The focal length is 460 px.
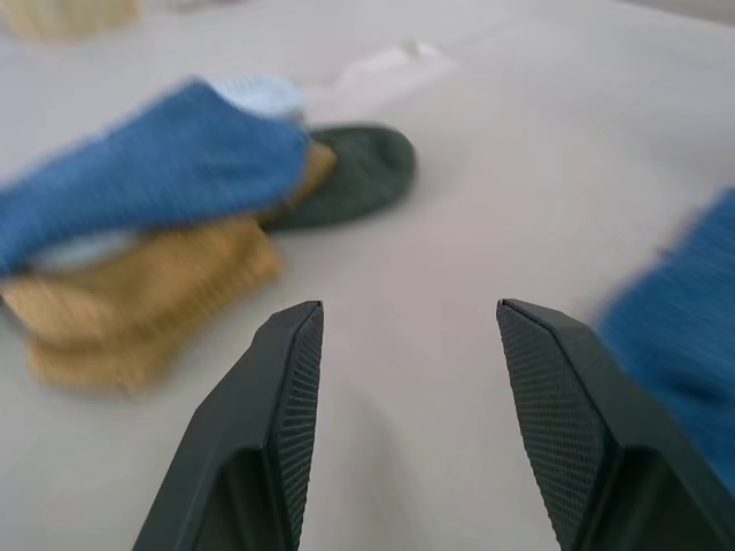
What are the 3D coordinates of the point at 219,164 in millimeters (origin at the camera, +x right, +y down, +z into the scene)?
(-64, -48, 193)

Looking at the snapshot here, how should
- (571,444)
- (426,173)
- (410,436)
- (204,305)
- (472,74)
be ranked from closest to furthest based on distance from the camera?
(571,444), (410,436), (204,305), (426,173), (472,74)

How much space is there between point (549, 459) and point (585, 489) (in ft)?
0.038

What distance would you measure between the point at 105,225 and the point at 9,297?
4.0cm

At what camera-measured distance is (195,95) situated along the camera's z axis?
0.217 metres

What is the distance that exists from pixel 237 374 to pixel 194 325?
4.16 inches

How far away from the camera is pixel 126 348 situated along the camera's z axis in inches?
6.10

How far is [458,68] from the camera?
310mm

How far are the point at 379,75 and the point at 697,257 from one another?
0.224 meters

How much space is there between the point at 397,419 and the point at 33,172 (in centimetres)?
18.3

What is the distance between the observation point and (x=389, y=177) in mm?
217

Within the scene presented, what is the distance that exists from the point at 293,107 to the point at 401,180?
0.088 meters

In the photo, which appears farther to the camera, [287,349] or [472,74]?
[472,74]

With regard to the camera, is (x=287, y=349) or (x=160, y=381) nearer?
(x=287, y=349)

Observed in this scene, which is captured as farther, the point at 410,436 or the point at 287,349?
the point at 410,436

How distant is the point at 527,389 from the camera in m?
0.087

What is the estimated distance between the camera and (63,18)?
0.368 m

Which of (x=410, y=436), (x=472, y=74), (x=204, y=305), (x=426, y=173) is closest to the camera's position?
(x=410, y=436)

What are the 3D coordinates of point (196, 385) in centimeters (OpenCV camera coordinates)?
(-5.9, 3.7, 15.3)

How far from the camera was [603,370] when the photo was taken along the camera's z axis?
6.8 cm

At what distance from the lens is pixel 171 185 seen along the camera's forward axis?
183 millimetres

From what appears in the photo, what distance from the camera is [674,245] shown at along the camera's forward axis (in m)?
0.188

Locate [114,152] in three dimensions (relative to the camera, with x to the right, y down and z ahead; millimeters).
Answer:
(-110, -54, 193)
